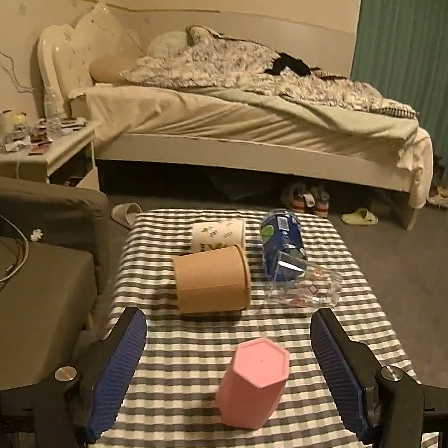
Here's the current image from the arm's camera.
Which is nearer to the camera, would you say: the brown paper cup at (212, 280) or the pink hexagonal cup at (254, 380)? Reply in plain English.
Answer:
The pink hexagonal cup is closest.
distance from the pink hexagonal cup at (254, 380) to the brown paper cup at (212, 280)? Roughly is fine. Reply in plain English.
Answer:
About 0.15 meters apart.
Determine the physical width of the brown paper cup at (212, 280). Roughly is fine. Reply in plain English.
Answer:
Something like 0.09 meters.
